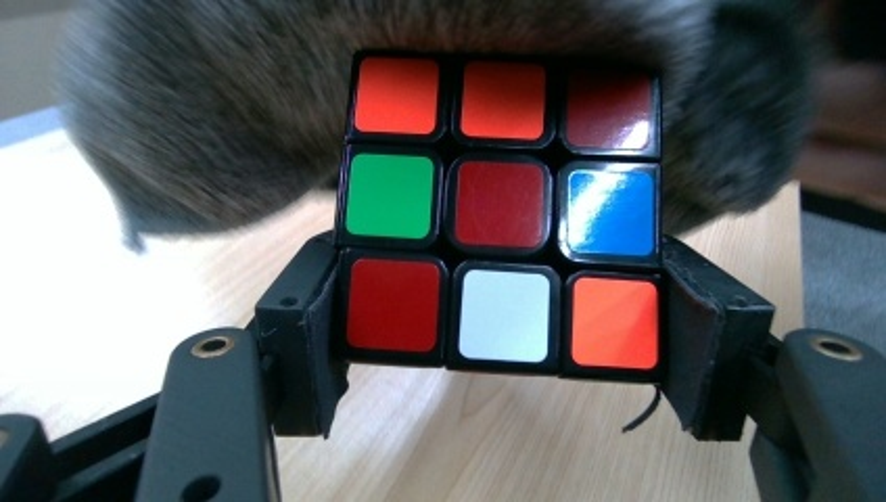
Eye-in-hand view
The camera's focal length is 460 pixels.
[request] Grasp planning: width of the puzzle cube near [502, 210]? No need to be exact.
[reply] Probably around 6 centimeters.
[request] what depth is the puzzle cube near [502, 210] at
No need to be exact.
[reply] The depth is 8 centimeters.
